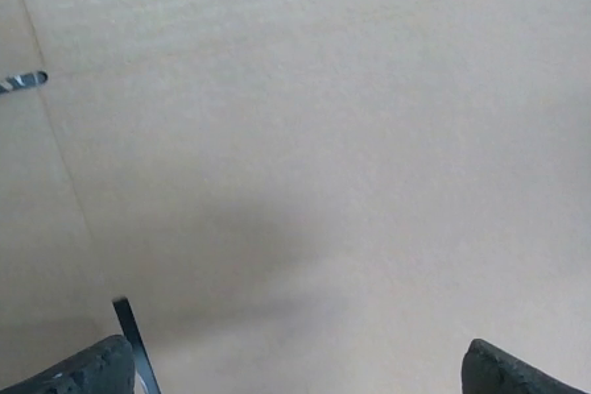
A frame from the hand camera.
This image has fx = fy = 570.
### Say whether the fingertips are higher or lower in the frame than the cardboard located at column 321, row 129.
lower

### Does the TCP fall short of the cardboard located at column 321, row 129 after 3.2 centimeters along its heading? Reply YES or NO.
YES

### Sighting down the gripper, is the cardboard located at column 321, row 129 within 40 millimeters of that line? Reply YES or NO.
YES

